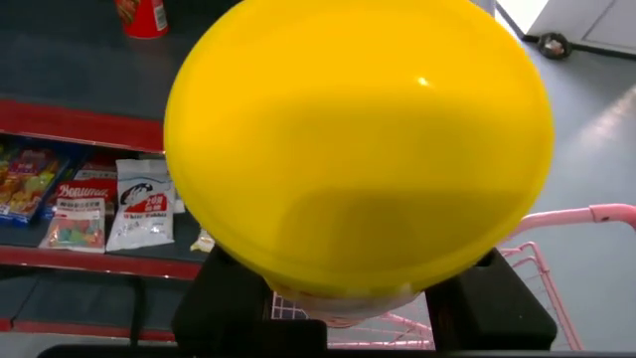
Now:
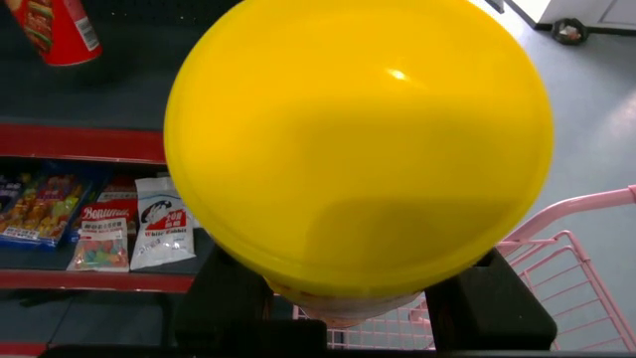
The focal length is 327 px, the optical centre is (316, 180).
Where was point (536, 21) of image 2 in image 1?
[524, 32]
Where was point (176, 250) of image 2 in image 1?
[154, 234]
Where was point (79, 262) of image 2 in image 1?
[53, 240]
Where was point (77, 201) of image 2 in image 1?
[52, 177]
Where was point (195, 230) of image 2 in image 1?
[175, 215]
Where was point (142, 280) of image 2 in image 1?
[118, 262]
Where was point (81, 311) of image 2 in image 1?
[50, 288]
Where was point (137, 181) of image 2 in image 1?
[118, 161]
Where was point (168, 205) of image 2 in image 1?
[149, 188]
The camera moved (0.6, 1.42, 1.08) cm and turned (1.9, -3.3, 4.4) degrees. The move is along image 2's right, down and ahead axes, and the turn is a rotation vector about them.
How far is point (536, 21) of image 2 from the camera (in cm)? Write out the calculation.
Match in image 1: (524, 32)
Lens distortion: small
With the camera's turn undone = (524, 32) rotated by (-1.9, 3.3, -4.4) degrees = (536, 23)
Shift in y = 23 - 21 = 2 px, too small to triangulate
Estimated depth: about 293.0 cm
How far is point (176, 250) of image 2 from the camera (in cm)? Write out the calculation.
Match in image 1: (154, 234)
Lens distortion: small
With the camera's turn undone = (154, 234) rotated by (-1.9, 3.3, -4.4) degrees = (181, 255)
Shift in x = 181 - 176 = 5 px, too small to triangulate
Estimated depth: about 72.0 cm
